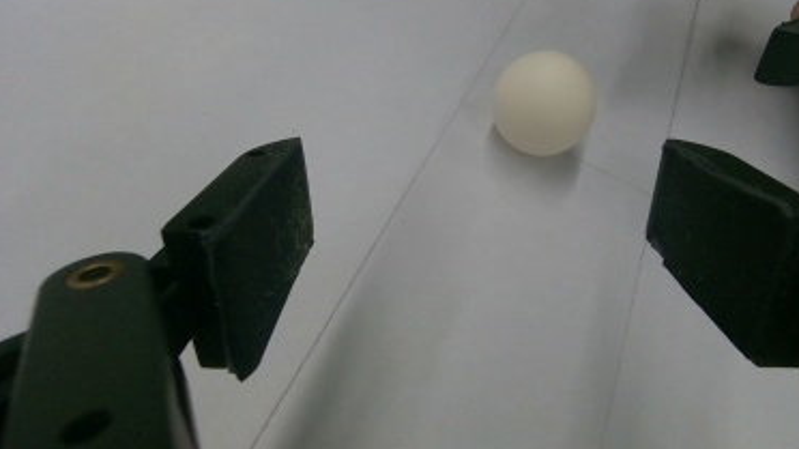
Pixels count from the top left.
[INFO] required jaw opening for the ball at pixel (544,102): 38 mm
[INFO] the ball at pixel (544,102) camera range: 165 mm
